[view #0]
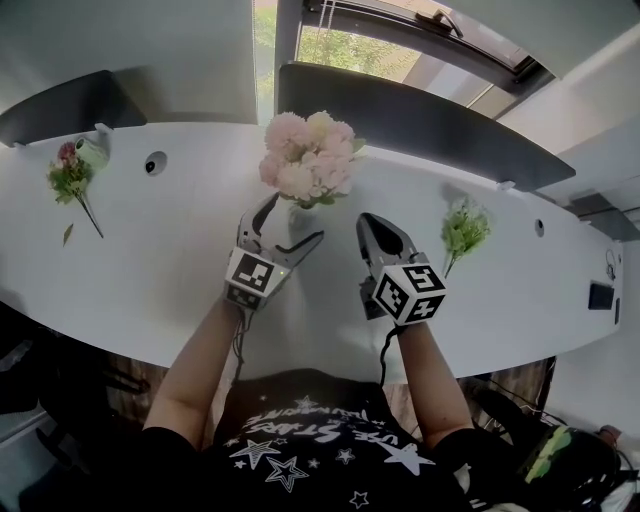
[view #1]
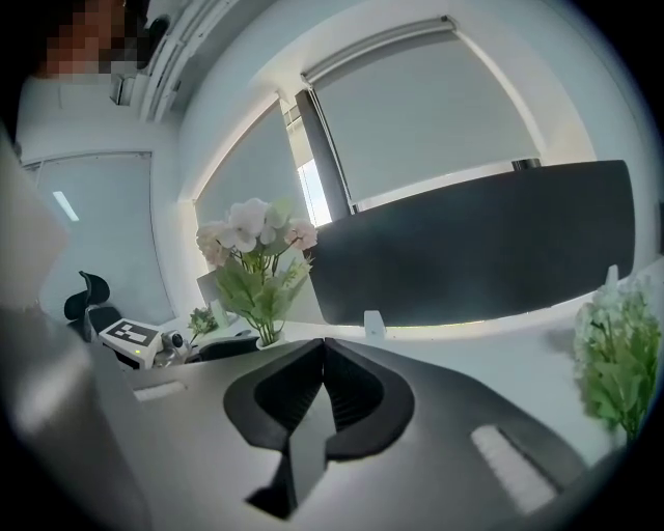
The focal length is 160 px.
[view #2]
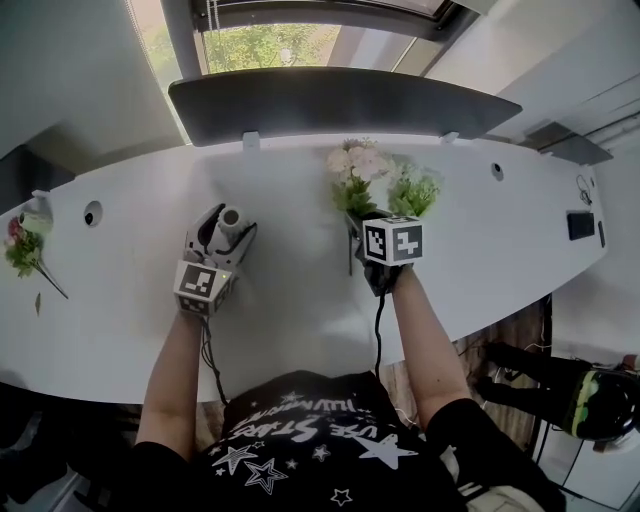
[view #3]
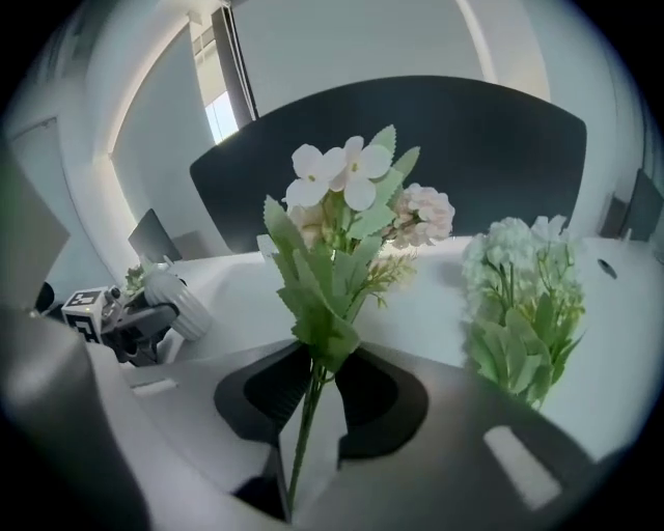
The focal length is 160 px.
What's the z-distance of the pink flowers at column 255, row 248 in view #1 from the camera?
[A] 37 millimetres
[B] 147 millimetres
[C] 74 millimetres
B
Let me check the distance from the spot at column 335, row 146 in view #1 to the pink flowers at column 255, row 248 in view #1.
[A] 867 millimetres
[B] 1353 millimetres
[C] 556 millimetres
C
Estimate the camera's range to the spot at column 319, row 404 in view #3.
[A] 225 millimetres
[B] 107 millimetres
B
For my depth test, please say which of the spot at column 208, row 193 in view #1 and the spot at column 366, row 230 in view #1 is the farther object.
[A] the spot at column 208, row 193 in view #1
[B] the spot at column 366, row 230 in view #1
A
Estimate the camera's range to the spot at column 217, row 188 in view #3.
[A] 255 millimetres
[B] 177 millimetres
A
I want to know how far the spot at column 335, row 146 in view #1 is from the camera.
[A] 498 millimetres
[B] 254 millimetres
A
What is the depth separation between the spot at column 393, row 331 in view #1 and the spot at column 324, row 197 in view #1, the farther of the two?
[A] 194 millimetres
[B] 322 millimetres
B
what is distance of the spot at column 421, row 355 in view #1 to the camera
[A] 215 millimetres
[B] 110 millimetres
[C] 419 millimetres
A
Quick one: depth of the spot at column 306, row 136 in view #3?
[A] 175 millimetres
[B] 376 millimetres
A
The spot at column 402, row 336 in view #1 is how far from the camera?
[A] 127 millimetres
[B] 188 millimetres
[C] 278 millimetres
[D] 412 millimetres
C
